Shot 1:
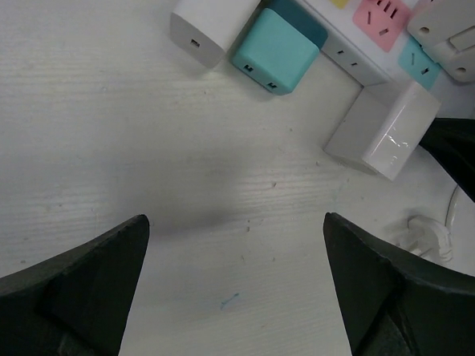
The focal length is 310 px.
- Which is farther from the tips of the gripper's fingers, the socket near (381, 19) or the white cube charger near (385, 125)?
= socket
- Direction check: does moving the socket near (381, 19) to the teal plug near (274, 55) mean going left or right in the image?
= left
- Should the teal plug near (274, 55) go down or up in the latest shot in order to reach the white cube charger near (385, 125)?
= down
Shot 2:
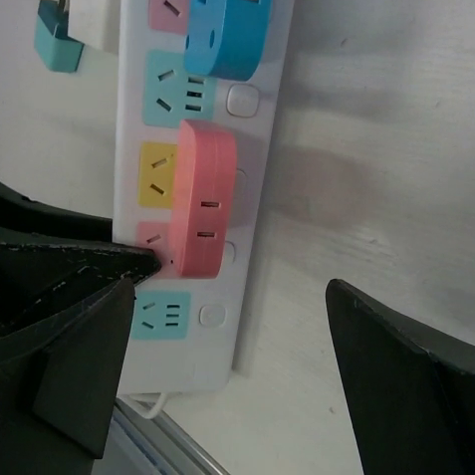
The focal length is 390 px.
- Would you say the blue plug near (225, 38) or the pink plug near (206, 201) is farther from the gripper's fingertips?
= blue plug
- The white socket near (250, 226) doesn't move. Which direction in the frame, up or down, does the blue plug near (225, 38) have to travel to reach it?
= down
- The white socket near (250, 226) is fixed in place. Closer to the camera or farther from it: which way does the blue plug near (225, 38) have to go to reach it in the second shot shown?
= farther
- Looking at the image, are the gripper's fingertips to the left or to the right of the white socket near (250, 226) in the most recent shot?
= left
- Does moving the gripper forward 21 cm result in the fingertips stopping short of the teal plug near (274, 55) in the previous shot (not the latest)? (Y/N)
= N.
